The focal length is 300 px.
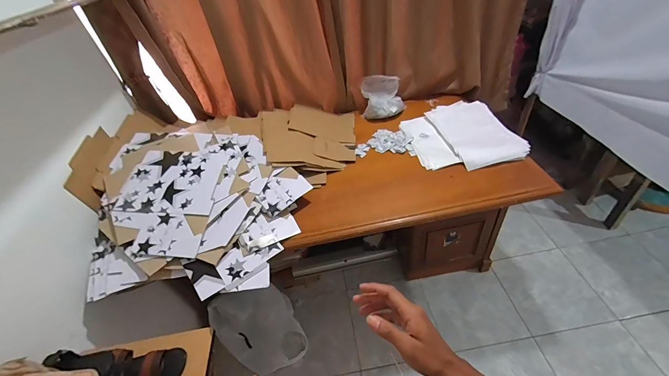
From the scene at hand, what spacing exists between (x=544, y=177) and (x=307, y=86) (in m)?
1.085

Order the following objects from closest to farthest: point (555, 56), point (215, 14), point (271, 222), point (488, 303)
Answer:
point (271, 222)
point (215, 14)
point (555, 56)
point (488, 303)

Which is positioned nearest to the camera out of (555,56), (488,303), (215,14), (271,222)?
(271,222)

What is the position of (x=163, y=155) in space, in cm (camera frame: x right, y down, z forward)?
(-68.3, -13.1, 117.5)

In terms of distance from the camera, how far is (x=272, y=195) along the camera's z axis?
108.9cm

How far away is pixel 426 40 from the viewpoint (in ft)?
4.645

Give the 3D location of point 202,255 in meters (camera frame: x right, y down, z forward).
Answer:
(-0.418, 0.214, 0.938)

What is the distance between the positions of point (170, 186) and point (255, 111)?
2.106ft

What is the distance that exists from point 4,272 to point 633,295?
8.261 ft

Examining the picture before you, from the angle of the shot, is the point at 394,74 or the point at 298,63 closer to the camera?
the point at 298,63

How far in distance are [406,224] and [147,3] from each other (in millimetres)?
1299

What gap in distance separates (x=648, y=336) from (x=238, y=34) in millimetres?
2272

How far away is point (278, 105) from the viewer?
151.1cm

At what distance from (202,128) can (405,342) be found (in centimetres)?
127.0

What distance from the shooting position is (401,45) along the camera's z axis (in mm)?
1430

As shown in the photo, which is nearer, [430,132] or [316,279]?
[430,132]

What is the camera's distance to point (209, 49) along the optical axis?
1.318 m

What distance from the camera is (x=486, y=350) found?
4.457ft

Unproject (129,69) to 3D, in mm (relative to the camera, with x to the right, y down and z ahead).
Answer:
(-955, -554, 1374)

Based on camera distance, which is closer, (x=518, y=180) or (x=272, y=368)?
(x=518, y=180)

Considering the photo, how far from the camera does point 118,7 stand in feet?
3.693

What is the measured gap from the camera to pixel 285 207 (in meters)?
1.070

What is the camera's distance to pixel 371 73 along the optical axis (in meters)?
1.497
